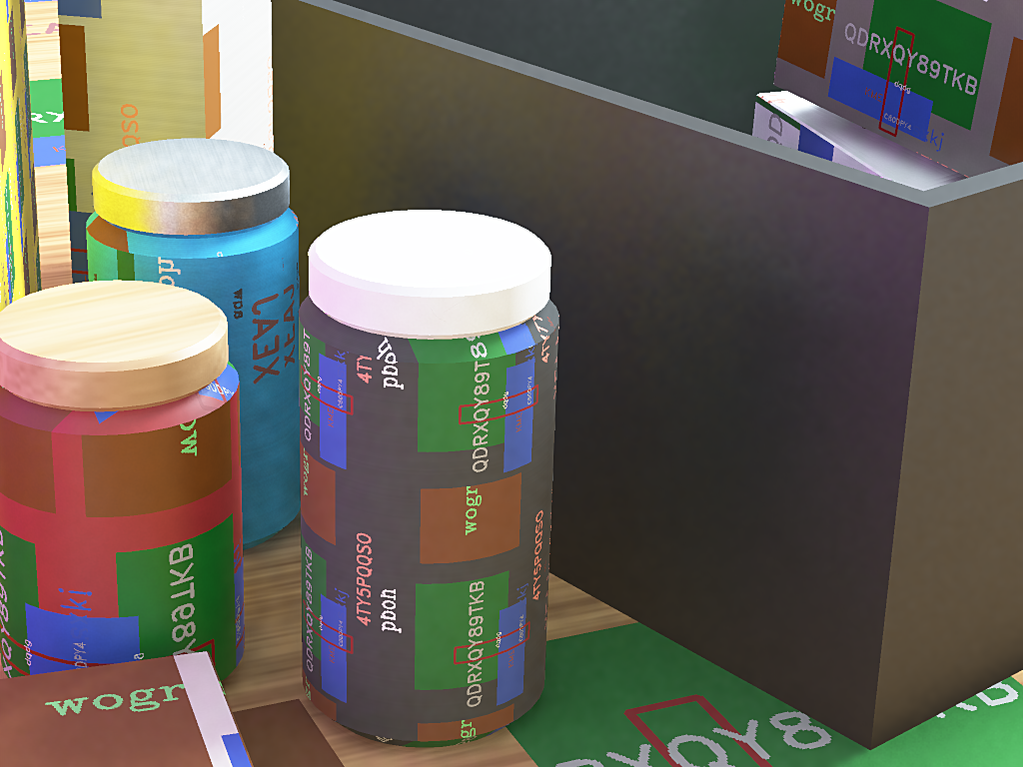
- How long does the jar at x=426, y=474 measure from end to end? (in cm) Tell me briefly.
- I'd put the jar at x=426, y=474 at 15.7 cm.
- What's the minimum gripper opening that fits around the jar at x=426, y=474? (in cm) Tell me briefly.
- About 7.2 cm, judging by the image.
- So how far away from us is the jar at x=426, y=474 in this picture? (in cm) Tell me briefly.
- Looks like 60.9 cm.
